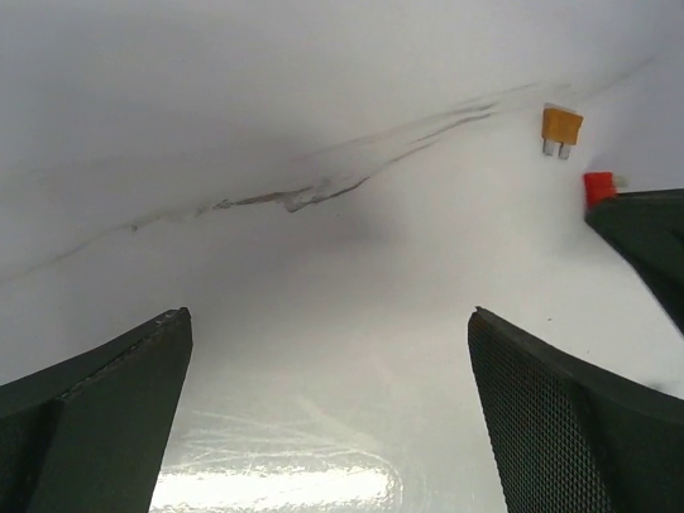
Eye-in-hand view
**Question:** Which object, the surface at (42,298) or the surface at (344,138), has more distance to the camera?
A) the surface at (344,138)
B) the surface at (42,298)
**Answer:** A

**Question:** Which is nearer in depth, the surface at (474,183) or the surface at (142,172)?
A) the surface at (142,172)
B) the surface at (474,183)
**Answer:** A

**Question:** Find the depth of the surface at (519,130).
A) 11.2 cm
B) 37.6 cm
C) 20.5 cm
D) 68.8 cm
**Answer:** C

**Question:** From the camera, how far is the surface at (297,44)?
A) 16.2 cm
B) 23.2 cm
**Answer:** A

**Question:** How far off is the surface at (519,130) from the surface at (474,183)?
A) 3.1 cm
B) 4.9 cm
**Answer:** A

**Question:** camera to the surface at (142,120) distance pls
A) 14.4 cm
B) 23.1 cm
**Answer:** A

**Question:** How far apart, point to point, are the surface at (344,138) and the surface at (142,120)?
A) 3.3 cm
B) 6.6 cm
C) 1.6 cm
**Answer:** B

